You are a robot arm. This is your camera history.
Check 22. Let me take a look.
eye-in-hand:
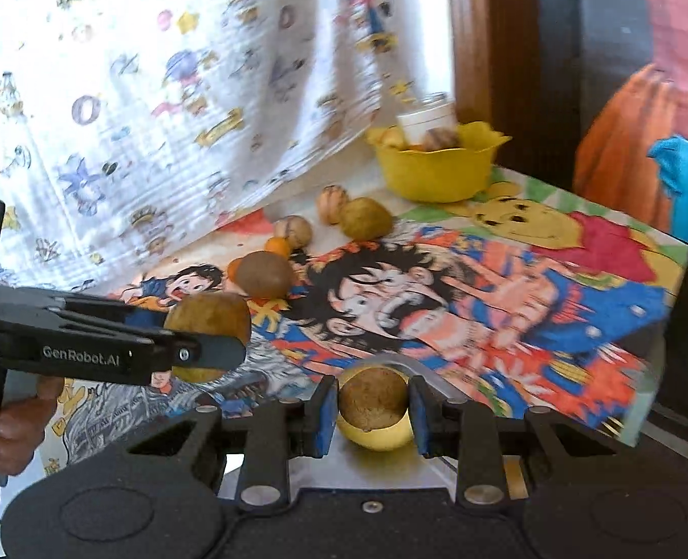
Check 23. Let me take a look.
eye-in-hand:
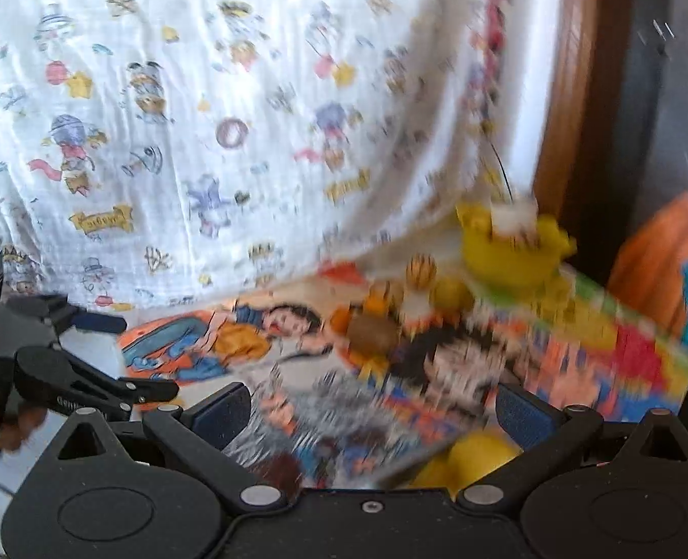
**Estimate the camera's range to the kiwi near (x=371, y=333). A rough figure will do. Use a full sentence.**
Looking through the camera, the kiwi near (x=371, y=333) is about 443mm away.

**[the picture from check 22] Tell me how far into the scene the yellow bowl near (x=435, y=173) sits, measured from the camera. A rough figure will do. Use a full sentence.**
The distance from the camera to the yellow bowl near (x=435, y=173) is 497mm.

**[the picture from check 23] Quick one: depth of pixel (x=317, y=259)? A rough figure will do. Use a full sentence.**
The image puts pixel (x=317, y=259) at a depth of 530mm.

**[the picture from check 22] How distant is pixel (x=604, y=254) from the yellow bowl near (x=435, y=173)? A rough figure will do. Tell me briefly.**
Straight-line distance, the yellow bowl near (x=435, y=173) to pixel (x=604, y=254): 252mm.

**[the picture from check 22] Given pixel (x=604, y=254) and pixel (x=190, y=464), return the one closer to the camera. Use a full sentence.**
Of pixel (x=190, y=464) and pixel (x=604, y=254), the one nearer the lens is pixel (x=190, y=464).

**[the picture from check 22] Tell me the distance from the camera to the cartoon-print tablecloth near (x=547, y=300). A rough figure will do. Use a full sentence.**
The cartoon-print tablecloth near (x=547, y=300) is at a depth of 329mm.

